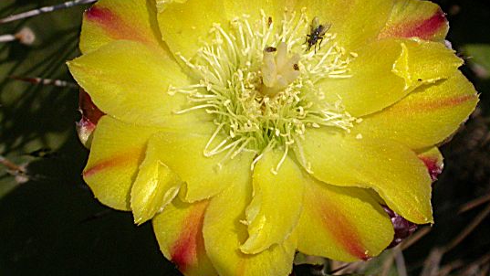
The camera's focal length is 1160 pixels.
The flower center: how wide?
A gripper closing on the flower center needs an opening of about 3.2 centimeters.
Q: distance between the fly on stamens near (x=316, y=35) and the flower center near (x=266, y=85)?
The vector from the fly on stamens near (x=316, y=35) to the flower center near (x=266, y=85) has a length of 1.3 centimeters.
